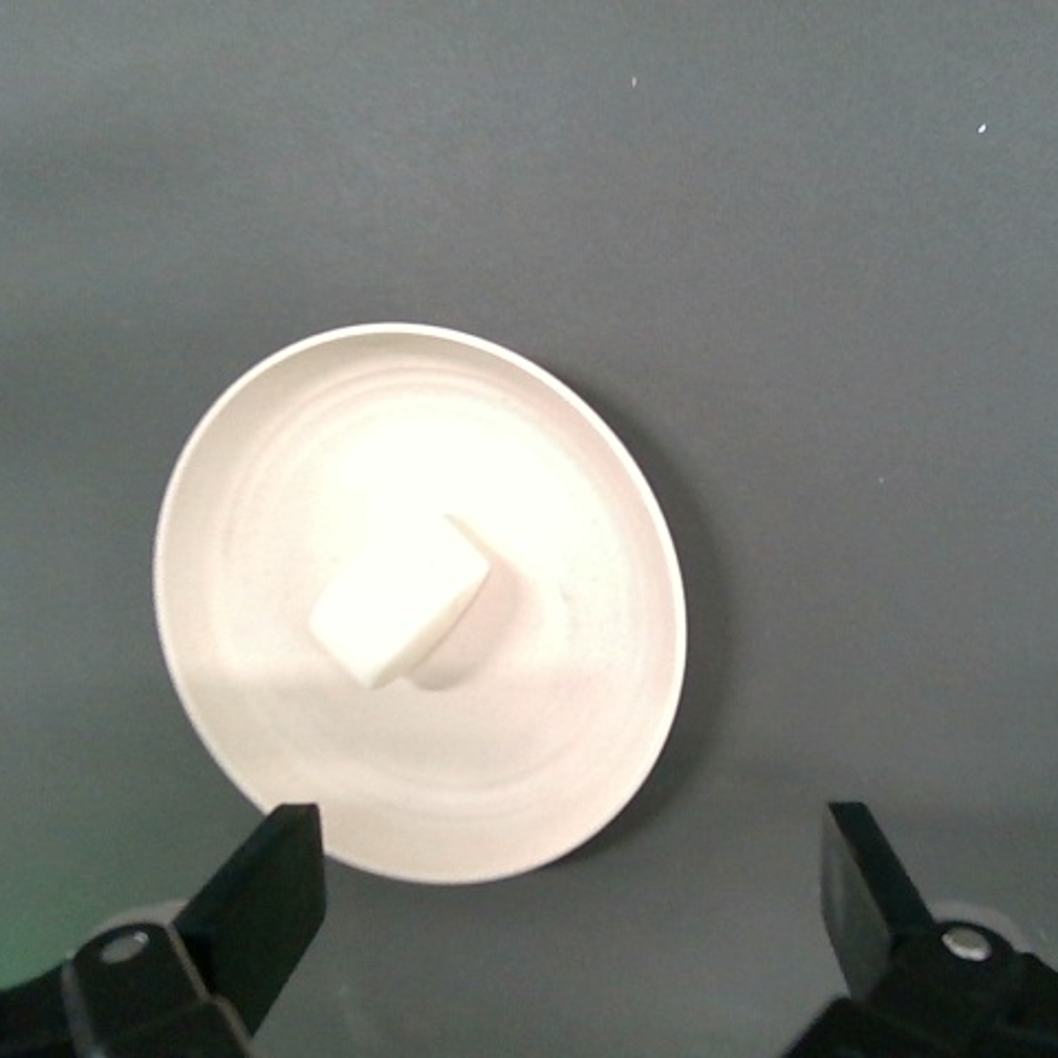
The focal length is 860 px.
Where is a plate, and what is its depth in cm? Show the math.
Pixel: (278, 497)
Endpoints: (186, 447), (657, 757)
Size in the image = sqrt((657 - 186)**2 + (757 - 447)**2) = 564 px
Real size ~ 19.5 cm
Distance from the camera = focal length * real size / size in the image = 860 * 19.5 / 564 = 29.7 cm
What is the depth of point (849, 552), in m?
0.28
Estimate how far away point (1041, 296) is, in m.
0.26
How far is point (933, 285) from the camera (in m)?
0.27
